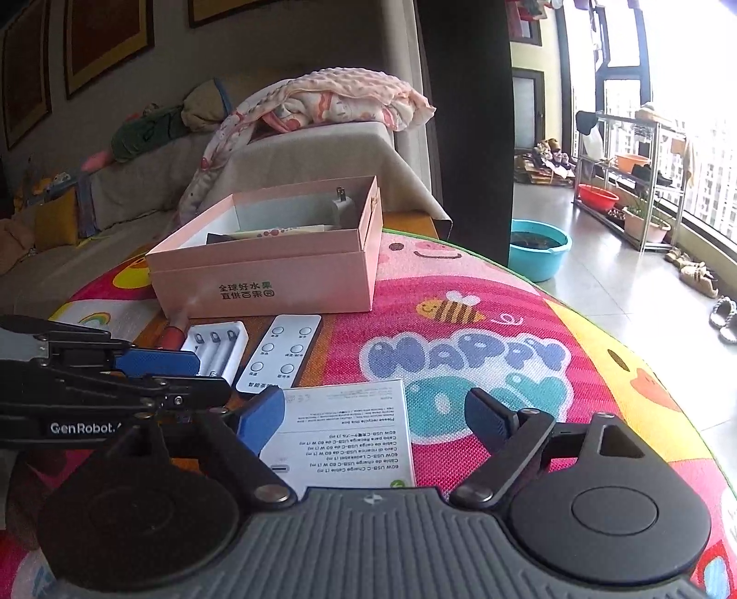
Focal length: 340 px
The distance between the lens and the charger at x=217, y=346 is 219mm.
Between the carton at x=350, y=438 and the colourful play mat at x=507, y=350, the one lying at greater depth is the colourful play mat.
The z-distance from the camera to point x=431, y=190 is 862mm.
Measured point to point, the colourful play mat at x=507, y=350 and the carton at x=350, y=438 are 124mm apart.
